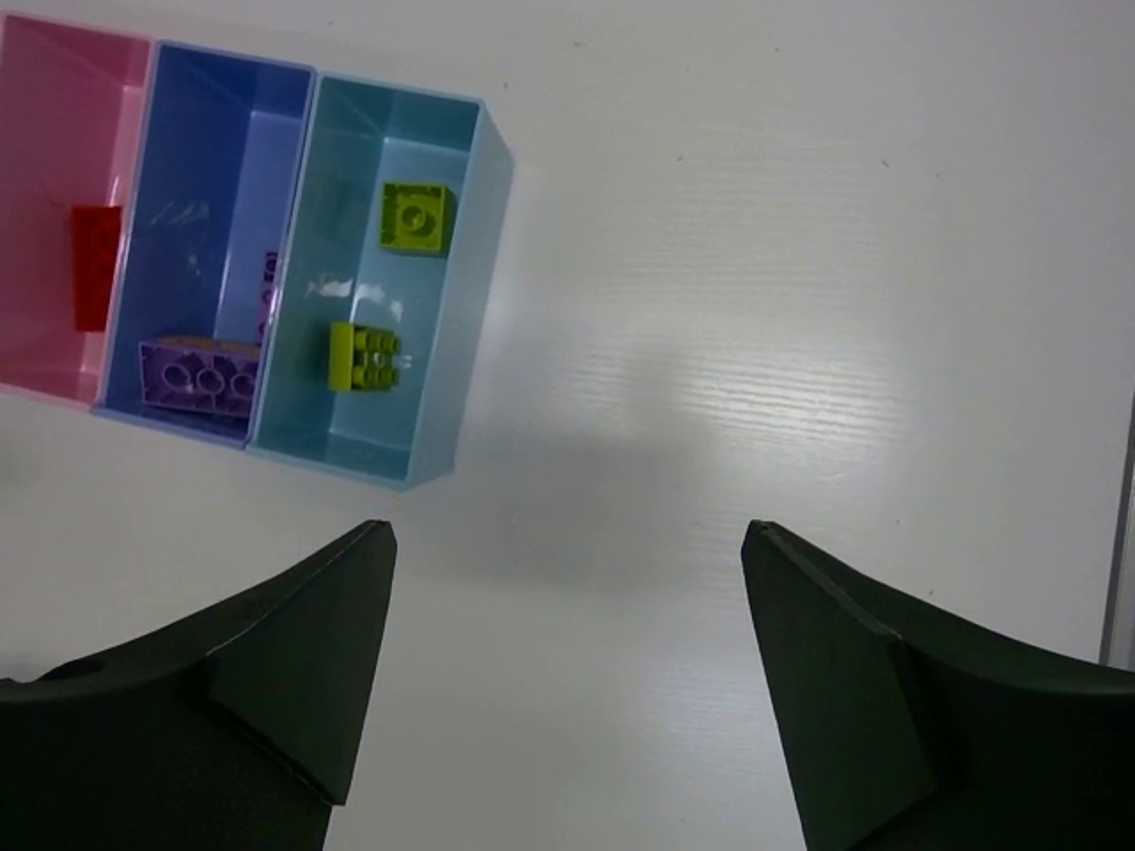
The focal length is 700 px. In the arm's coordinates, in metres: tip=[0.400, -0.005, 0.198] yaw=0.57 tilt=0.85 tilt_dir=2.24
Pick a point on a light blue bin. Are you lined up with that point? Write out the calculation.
Light blue bin: pixel (376, 133)
Going straight down, the gripper lands at: (620, 472)
Error right in the image ≈ -0.120 m
Error up in the image ≈ 0.173 m
Image right, in the arm's axes = (cos(yaw), sin(yaw)) = (cos(0.57), sin(0.57)) = (0.842, 0.540)
Image up, in the arm's axes = (-sin(yaw), cos(yaw)) = (-0.540, 0.842)
Move = error right * image right + error up * image up = -0.120 * (0.842, 0.540) + 0.173 * (-0.540, 0.842) = (-0.194, 0.081) m
Target = tip + move = (0.400, -0.005) + (-0.194, 0.081) = (0.206, 0.076) m
Distance to move = sqrt((-0.194)^2 + 0.081^2) = 0.210 m
Lined up (within 0.02 m)? 0.210 >= 0.02, so no
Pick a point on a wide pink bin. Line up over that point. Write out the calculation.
Wide pink bin: pixel (73, 80)
Going straight down, the gripper lands at: (620, 472)
Error right in the image ≈ -0.267 m
Error up in the image ≈ 0.199 m
Image right, in the arm's axes = (cos(yaw), sin(yaw)) = (cos(0.57), sin(0.57)) = (0.842, 0.540)
Image up, in the arm's axes = (-sin(yaw), cos(yaw)) = (-0.540, 0.842)
Move = error right * image right + error up * image up = -0.267 * (0.842, 0.540) + 0.199 * (-0.540, 0.842) = (-0.332, 0.023) m
Target = tip + move = (0.400, -0.005) + (-0.332, 0.023) = (0.068, 0.018) m
Distance to move = sqrt((-0.332)^2 + 0.023^2) = 0.333 m
Lined up before the move (within 0.02 m)? 0.333 >= 0.02, so no
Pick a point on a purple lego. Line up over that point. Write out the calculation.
Purple lego: pixel (190, 373)
Going straight down, the gripper lands at: (620, 472)
Error right in the image ≈ -0.201 m
Error up in the image ≈ 0.052 m
Image right, in the arm's axes = (cos(yaw), sin(yaw)) = (cos(0.57), sin(0.57)) = (0.842, 0.540)
Image up, in the arm's axes = (-sin(yaw), cos(yaw)) = (-0.540, 0.842)
Move = error right * image right + error up * image up = -0.201 * (0.842, 0.540) + 0.052 * (-0.540, 0.842) = (-0.197, -0.065) m
Target = tip + move = (0.400, -0.005) + (-0.197, -0.065) = (0.203, -0.070) m
Distance to move = sqrt((-0.197)^2 + (-0.065)^2) = 0.207 m
Lined up before the move (within 0.02 m)? 0.207 >= 0.02, so no
